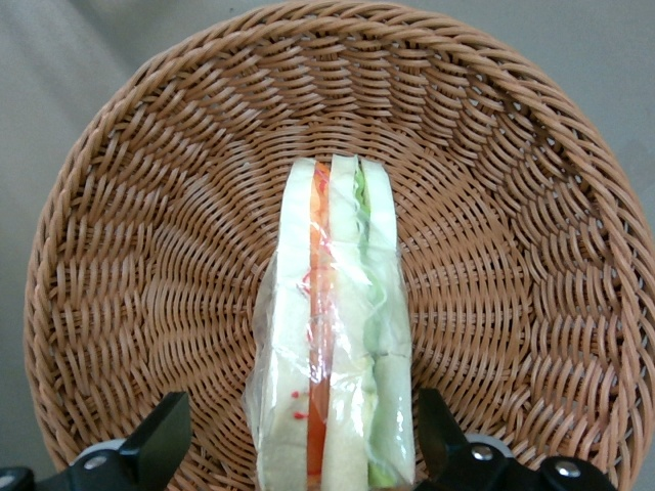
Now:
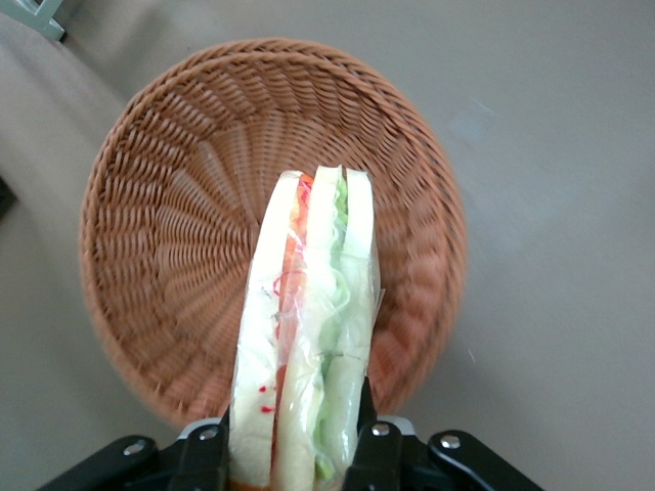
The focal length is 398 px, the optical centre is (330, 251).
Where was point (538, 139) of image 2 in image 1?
out of view
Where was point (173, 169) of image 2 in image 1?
[189, 174]
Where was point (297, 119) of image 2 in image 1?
[384, 130]
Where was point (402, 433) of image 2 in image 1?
on the gripper
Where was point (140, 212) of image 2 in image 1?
[131, 230]
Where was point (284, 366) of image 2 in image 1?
moved
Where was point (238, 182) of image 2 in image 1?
hidden
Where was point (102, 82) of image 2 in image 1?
[100, 37]
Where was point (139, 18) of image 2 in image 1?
out of view
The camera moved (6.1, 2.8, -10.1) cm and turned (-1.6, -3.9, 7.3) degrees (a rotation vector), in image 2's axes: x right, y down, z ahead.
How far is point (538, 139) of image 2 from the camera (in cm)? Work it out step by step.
Same point in image 1: out of view, so can't triangulate
Depth ≈ 29.0 cm
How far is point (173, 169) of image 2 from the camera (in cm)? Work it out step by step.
Same point in image 1: (189, 174)
Lens distortion: small
Without the rotation = (189, 174) rotated by (1.6, 3.9, -7.3) degrees = (209, 181)
Shift in x = 209 − 173 = 36 px
Pixels from centre = 209 − 330 = -121 px
Depth = (focal length × move right − pixels from centre × move ahead) / shift = (398 × 6.1 − (-121) × (-10.1)) / 36 = (2427.8 − 1222.1) / 36 = 1205.7 / 36 = 33.5 cm
